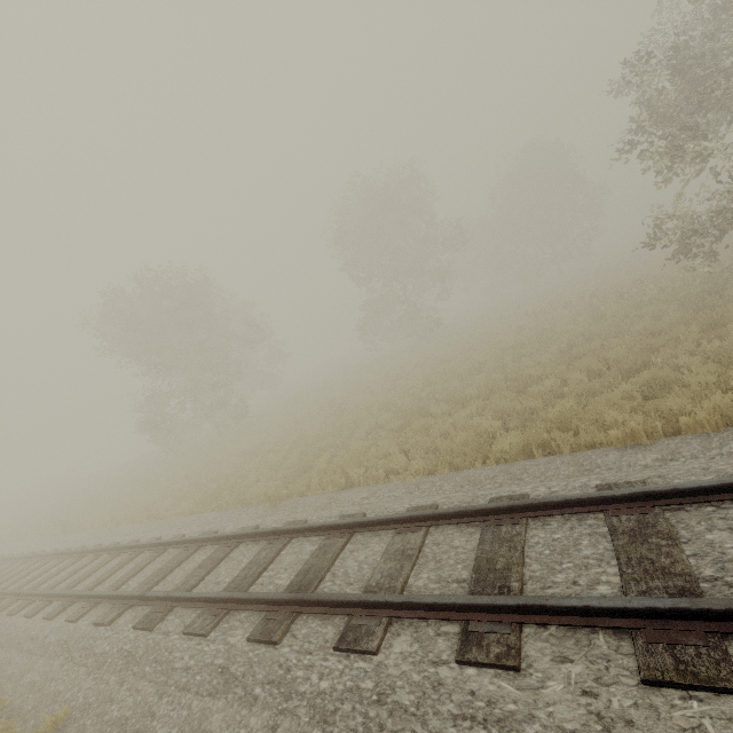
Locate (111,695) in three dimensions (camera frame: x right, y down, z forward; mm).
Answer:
(-3384, 4373, 4867)

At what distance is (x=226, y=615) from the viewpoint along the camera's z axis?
17.4 feet

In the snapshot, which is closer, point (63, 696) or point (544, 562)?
point (544, 562)

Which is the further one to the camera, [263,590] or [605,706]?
[263,590]

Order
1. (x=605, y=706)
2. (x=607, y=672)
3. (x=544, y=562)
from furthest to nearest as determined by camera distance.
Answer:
1. (x=544, y=562)
2. (x=607, y=672)
3. (x=605, y=706)

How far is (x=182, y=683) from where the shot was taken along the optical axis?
454cm

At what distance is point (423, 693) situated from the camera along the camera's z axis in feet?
10.4

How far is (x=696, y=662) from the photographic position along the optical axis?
254cm

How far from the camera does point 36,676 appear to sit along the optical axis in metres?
6.03

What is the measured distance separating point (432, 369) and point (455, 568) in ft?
51.9

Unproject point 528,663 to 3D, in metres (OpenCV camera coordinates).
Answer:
(1.34, 2.45, 3.02)

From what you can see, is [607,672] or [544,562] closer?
[607,672]

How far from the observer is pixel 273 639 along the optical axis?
4.38 meters

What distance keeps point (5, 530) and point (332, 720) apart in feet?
108

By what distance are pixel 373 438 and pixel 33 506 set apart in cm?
3485

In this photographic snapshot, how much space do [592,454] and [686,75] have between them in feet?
40.2

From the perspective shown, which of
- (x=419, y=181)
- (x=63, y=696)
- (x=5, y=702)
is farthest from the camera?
(x=419, y=181)

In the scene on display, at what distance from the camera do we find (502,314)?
29.6 metres

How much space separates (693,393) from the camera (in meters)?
6.28

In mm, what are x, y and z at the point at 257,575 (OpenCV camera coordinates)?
(-1763, 3368, 5906)

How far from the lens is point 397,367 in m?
25.0

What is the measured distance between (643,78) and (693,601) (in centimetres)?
1336

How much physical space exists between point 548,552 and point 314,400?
22.0m
